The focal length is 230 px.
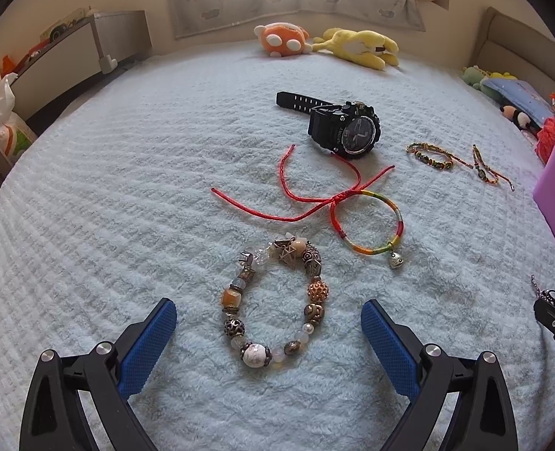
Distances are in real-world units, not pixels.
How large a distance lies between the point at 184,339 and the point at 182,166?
0.469 ft

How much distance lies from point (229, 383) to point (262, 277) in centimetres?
6.0

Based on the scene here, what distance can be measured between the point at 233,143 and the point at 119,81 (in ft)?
2.09

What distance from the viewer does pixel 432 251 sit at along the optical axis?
12.9 centimetres

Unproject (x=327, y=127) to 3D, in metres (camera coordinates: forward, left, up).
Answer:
(0.181, -0.043, 0.083)

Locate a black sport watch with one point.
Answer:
(341, 127)

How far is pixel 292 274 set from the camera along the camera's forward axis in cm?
12.6

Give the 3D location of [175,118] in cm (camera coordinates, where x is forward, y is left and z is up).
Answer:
(24.7, 12.6, 13.5)

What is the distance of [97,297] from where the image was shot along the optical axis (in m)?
0.11

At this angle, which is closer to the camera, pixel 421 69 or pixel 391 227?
pixel 391 227

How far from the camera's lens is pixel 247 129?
21.6 centimetres

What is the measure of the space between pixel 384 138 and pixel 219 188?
0.18 metres

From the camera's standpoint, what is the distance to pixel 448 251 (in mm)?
129

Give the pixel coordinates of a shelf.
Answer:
[62, 55]

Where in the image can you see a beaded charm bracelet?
(275, 304)

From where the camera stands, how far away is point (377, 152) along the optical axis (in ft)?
0.66

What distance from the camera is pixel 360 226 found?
0.14 meters

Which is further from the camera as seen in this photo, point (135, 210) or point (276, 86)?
point (276, 86)

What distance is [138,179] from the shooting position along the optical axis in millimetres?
179
